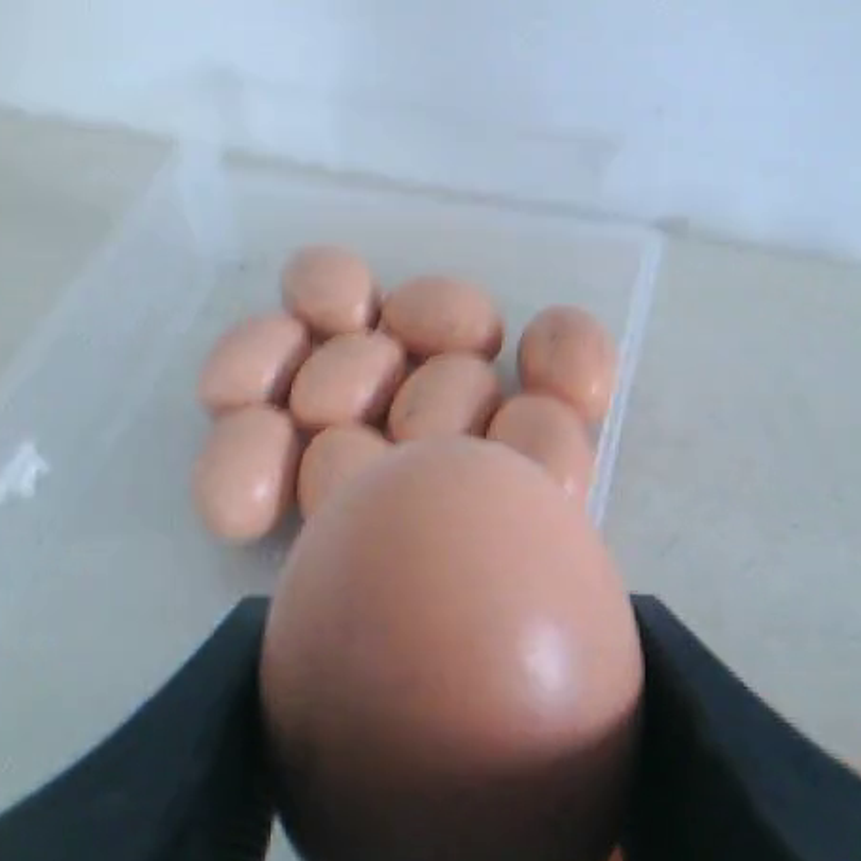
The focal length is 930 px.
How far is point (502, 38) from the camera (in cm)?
44.4
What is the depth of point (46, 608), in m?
0.38
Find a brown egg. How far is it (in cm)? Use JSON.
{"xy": [453, 651], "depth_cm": 8.7}
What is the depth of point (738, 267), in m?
0.47
